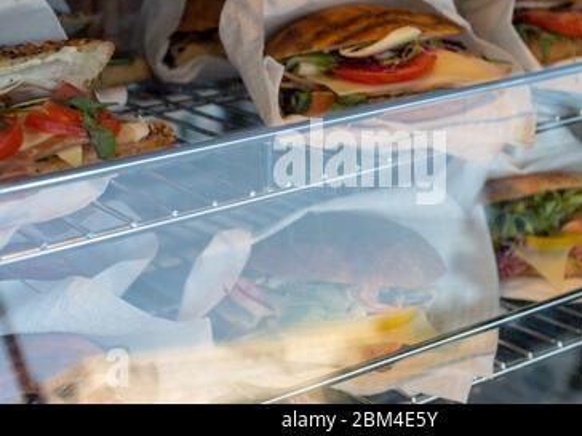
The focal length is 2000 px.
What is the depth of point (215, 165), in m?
1.026
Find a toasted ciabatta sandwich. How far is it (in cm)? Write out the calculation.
Location: (371, 56)
Endpoints: (272, 56), (506, 63)
Size in pixels = sqrt((506 - 272)^2 + (63 - 56)^2) = 234 px
True size: about 13.6 cm
Distance = focal length * true size / size in pixels = 2000 * 13.6 / 234 = 116.2 cm
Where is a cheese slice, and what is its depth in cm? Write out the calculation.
Location: (434, 80)
Endpoints: (310, 80), (509, 67)
Size in pixels = sqrt((509 - 310)^2 + (80 - 67)^2) = 199 px
True size: about 11.7 cm
Distance = focal length * true size / size in pixels = 2000 * 11.7 / 199 = 117.6 cm
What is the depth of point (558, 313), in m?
1.298
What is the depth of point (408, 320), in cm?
116.3
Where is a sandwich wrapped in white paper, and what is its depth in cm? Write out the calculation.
Location: (352, 294)
Endpoints: (186, 291), (496, 294)
Size in pixels = sqrt((496 - 186)^2 + (294 - 291)^2) = 310 px
True size: about 17.7 cm
Distance = focal length * true size / size in pixels = 2000 * 17.7 / 310 = 114.2 cm
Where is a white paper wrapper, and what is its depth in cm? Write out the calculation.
Location: (442, 312)
Endpoints: (199, 261), (496, 305)
Size in pixels = sqrt((496 - 199)^2 + (305 - 261)^2) = 300 px
True size: about 18.0 cm
Distance = focal length * true size / size in pixels = 2000 * 18.0 / 300 = 120.0 cm
